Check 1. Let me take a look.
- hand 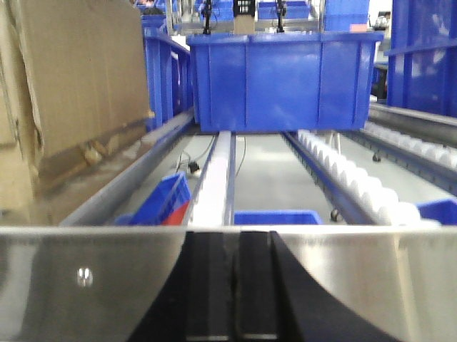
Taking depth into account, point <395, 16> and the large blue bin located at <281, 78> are 20.6 in apart.
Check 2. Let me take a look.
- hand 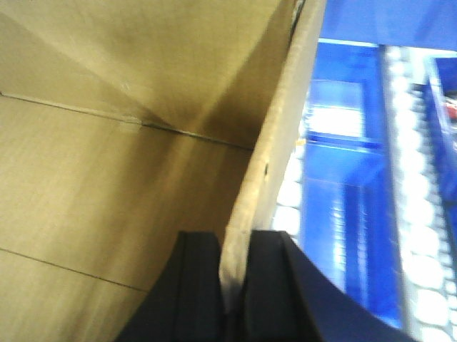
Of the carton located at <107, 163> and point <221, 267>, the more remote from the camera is the carton located at <107, 163>.
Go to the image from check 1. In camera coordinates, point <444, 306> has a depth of 7.1 in.
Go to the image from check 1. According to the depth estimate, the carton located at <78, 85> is 12.5 in from the camera.
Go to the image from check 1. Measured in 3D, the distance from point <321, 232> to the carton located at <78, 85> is 9.7 in.
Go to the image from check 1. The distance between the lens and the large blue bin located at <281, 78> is 26.0 in.
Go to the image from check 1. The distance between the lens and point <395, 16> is 37.9 in.
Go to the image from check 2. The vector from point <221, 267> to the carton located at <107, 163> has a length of 10.5 in.
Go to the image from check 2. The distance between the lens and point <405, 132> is 16.8 in.
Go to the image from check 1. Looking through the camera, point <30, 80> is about 9.7 in away.
